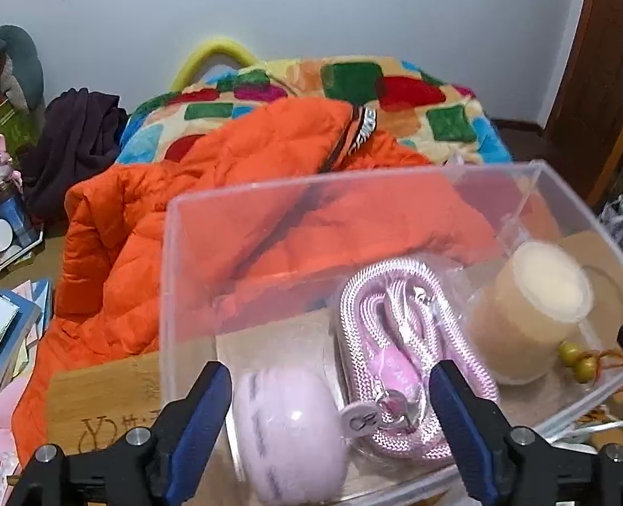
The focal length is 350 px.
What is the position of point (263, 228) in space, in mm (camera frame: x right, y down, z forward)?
(-28, -14, 200)

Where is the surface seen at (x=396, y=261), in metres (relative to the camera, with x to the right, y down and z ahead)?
(0.049, 0.005, 0.199)

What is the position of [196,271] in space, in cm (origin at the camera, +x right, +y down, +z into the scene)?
(-6.6, 1.0, 19.3)

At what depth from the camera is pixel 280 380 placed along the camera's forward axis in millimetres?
125

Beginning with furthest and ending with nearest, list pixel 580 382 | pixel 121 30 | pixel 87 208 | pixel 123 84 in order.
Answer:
pixel 123 84, pixel 121 30, pixel 87 208, pixel 580 382

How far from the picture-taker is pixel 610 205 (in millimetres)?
1139

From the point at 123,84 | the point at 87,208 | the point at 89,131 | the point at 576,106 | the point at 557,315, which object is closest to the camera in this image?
the point at 557,315

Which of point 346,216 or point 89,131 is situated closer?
point 346,216

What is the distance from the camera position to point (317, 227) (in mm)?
210

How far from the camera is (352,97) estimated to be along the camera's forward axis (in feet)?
2.56

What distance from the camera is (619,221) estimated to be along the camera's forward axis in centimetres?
107.3

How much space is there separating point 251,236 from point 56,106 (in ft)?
2.85

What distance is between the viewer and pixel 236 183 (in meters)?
0.27

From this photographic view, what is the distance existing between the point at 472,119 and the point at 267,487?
76.0 cm

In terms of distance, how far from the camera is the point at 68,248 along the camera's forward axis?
298mm

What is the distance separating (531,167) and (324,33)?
5.159 feet

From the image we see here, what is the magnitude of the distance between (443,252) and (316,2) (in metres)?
1.56

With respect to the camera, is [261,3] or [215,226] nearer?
[215,226]

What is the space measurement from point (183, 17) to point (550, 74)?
2284mm

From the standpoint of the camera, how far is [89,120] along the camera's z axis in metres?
0.71

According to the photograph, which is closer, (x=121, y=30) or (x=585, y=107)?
(x=121, y=30)

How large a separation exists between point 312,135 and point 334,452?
0.27 meters

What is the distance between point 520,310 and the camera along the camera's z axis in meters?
0.14
